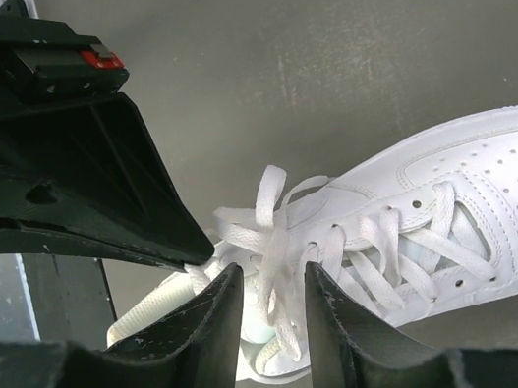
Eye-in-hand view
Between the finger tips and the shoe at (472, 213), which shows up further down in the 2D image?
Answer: The finger tips are further down in the 2D image.
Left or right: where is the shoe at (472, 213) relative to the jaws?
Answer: My answer: right.
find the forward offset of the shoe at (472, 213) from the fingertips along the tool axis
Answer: 1.1 in or so.
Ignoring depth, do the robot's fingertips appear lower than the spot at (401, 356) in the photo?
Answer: No.
